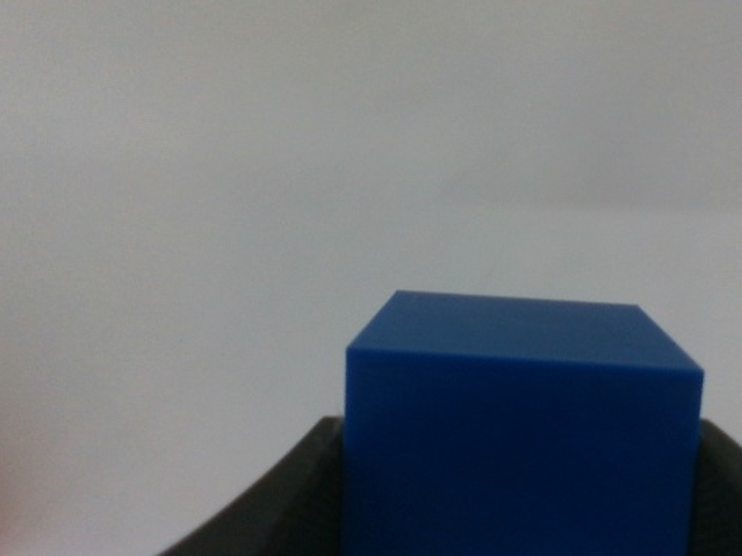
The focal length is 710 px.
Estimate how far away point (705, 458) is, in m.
0.10
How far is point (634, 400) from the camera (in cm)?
11.2
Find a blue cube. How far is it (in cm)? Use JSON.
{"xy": [523, 398], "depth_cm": 11.1}
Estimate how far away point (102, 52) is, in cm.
25.4
